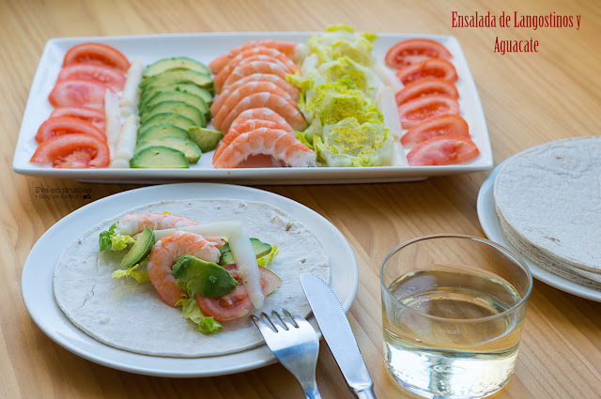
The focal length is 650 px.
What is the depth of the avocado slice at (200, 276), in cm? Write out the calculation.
Opposite edges: (172, 267), (235, 288)
True span ≈ 17.4 cm
Span in pixels = √((235 - 172)² + (288 - 267)²) = 66 px
Distance = focal length · true span / span in pixels = 650 · 17.4 / 66 = 171.4 cm
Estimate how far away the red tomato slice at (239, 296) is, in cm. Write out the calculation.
Opposite edges: (206, 316), (261, 266)
True span ≈ 19.5 cm
Span in pixels = √((261 - 206)² + (316 - 266)²) = 74 px
Distance = focal length · true span / span in pixels = 650 · 19.5 / 74 = 171.3 cm
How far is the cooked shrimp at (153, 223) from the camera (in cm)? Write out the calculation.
Opposite edges: (117, 232), (190, 219)
True span ≈ 22.3 cm
Span in pixels = √((190 - 117)² + (232 - 219)²) = 74 px
Distance = focal length · true span / span in pixels = 650 · 22.3 / 74 = 195.9 cm
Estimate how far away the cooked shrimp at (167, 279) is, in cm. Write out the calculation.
Opposite edges: (215, 242), (161, 298)
True span ≈ 21.3 cm
Span in pixels = √((215 - 161)² + (298 - 242)²) = 78 px
Distance = focal length · true span / span in pixels = 650 · 21.3 / 78 = 177.5 cm
